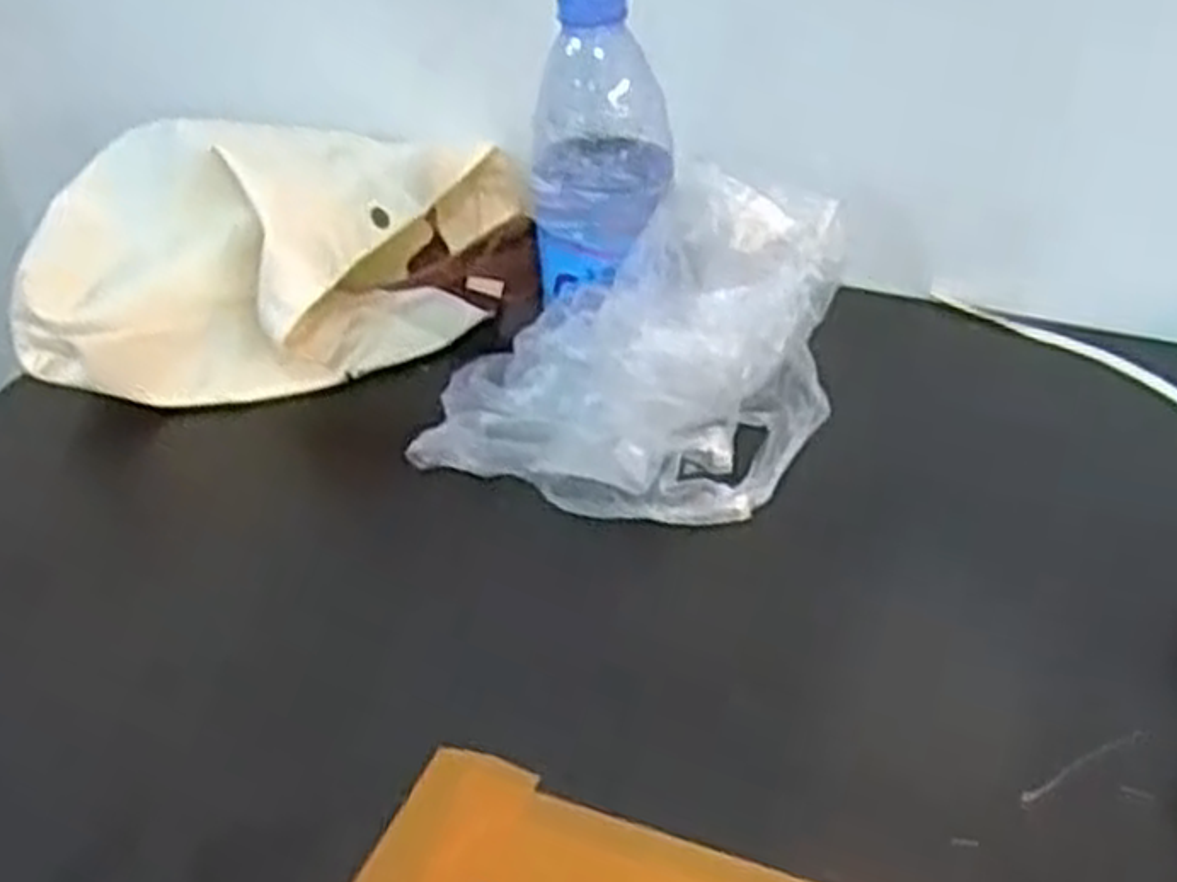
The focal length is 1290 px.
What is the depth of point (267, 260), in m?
0.634
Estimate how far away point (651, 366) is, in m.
0.526
